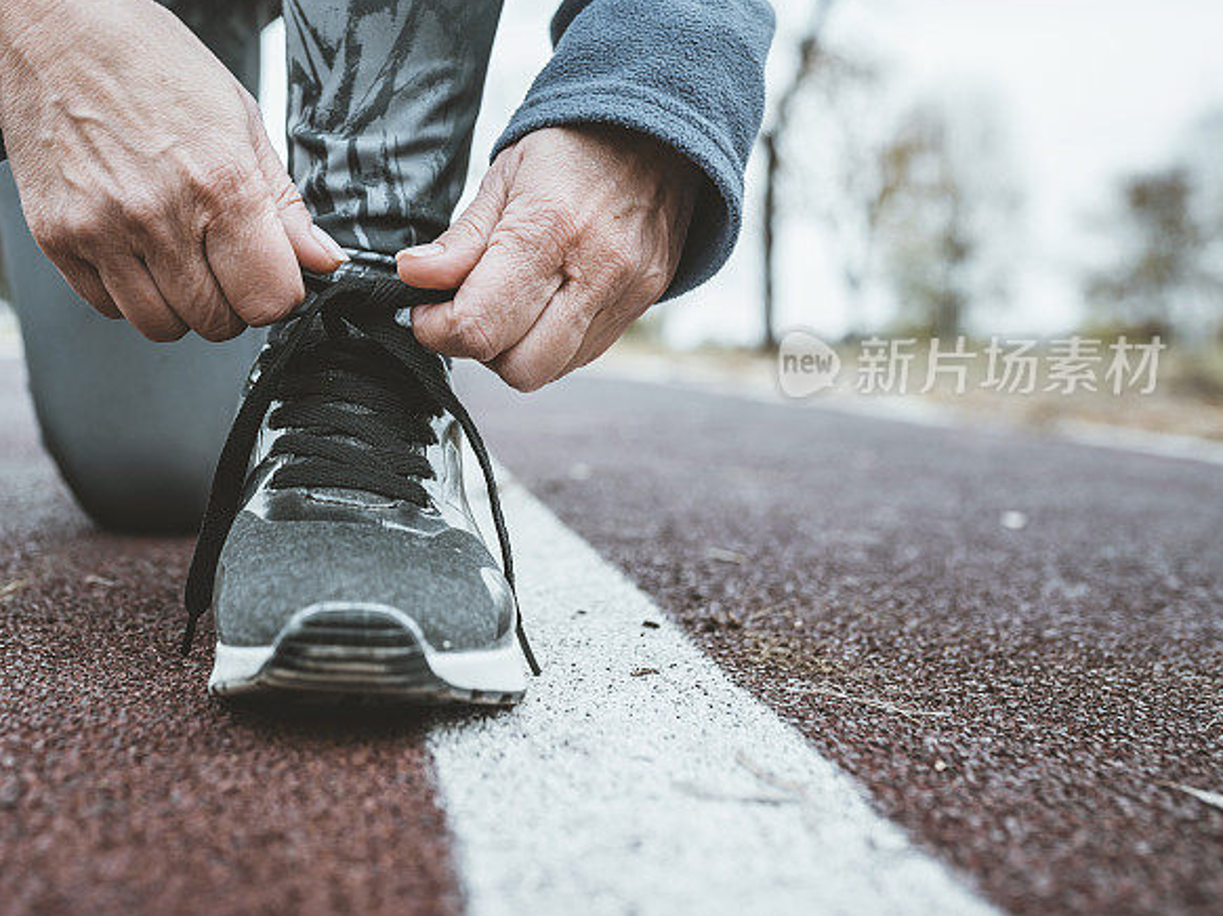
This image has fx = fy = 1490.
the black sneaker width (centimetres) ... 10.4
viewer distance to the white shoe sole (centimetres) ... 46.5
